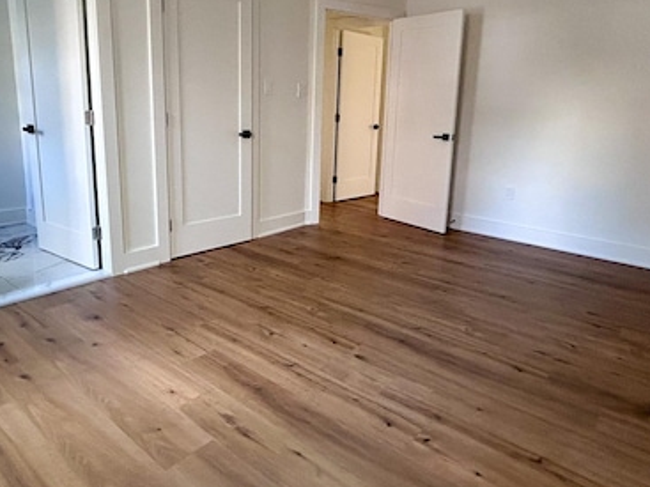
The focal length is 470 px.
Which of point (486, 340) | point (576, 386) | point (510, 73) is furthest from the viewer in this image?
point (510, 73)

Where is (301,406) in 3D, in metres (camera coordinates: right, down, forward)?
(-0.09, 0.64, 1.96)

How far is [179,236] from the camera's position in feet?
11.7

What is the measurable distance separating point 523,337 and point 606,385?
1.55 feet

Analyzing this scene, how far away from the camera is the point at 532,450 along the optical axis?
1.75 metres

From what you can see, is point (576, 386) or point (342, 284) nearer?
point (576, 386)

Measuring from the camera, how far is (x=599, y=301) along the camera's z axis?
3.04m

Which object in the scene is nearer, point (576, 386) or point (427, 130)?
point (576, 386)

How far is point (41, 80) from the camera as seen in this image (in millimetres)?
3161

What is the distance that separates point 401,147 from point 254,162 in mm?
1603

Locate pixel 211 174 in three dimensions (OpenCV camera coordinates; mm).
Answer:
(-884, -558, 3668)

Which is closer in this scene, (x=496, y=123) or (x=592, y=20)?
(x=592, y=20)

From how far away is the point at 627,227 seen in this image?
3.74 m

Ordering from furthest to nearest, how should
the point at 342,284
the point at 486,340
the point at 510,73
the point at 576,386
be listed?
the point at 510,73 → the point at 342,284 → the point at 486,340 → the point at 576,386

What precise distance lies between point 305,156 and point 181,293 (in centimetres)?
194

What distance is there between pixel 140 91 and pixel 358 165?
3439 mm

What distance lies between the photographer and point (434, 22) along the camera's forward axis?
4.18m

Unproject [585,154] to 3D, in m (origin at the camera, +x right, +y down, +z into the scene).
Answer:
(2.17, -0.75, 3.82)

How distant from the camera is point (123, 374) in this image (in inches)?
84.3

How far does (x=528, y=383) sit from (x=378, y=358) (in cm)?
68

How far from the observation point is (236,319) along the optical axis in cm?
268

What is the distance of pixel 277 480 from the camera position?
63.0 inches

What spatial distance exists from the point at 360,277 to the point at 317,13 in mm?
2428
